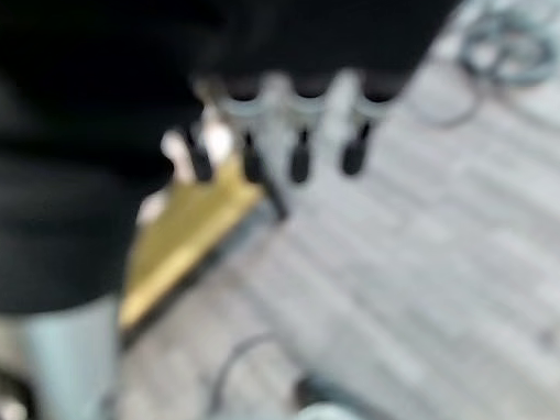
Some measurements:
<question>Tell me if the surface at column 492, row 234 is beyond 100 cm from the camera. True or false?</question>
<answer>False.</answer>
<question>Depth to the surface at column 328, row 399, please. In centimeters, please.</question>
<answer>~62.3 cm.</answer>
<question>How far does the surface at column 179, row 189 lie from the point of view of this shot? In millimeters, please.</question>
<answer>~779 mm.</answer>
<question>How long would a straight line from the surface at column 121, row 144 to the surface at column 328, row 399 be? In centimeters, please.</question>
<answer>~67.3 cm.</answer>
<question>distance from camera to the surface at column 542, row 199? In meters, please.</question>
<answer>~0.705 m.</answer>
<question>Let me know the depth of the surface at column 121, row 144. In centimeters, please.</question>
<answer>~6.9 cm.</answer>
